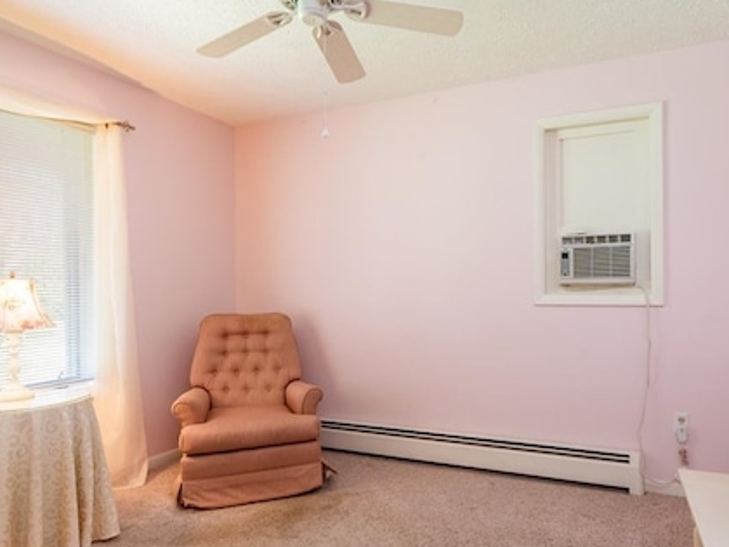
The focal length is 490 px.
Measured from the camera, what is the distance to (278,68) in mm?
2883

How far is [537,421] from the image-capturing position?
282 centimetres

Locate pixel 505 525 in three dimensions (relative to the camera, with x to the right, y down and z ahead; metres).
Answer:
(0.67, 1.17, 2.21)

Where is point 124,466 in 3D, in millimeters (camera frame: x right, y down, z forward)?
(-1338, 1092, 2906)

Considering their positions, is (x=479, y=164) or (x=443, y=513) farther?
(x=479, y=164)

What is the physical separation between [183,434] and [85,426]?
20.2 inches

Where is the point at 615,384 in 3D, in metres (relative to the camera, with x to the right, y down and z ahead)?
(1.41, 0.62, 2.60)

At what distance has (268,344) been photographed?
10.9 feet

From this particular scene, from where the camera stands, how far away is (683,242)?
8.07ft

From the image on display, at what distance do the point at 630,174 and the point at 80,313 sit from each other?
10.8ft

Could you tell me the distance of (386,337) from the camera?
3.34 metres

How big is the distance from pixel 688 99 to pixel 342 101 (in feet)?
6.87

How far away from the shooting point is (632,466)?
8.08ft

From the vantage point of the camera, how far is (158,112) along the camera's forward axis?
3.39 meters

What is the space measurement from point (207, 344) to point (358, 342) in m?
0.98

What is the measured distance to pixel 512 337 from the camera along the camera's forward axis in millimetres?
2907

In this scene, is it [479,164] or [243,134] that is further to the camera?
[243,134]

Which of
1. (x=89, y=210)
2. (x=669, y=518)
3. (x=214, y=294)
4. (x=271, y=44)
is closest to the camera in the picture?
(x=669, y=518)

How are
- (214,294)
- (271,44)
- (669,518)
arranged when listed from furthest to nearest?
(214,294), (271,44), (669,518)

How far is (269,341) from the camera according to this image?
3.33m

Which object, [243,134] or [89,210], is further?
[243,134]

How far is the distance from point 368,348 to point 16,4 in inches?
99.4

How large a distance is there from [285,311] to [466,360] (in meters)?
1.44
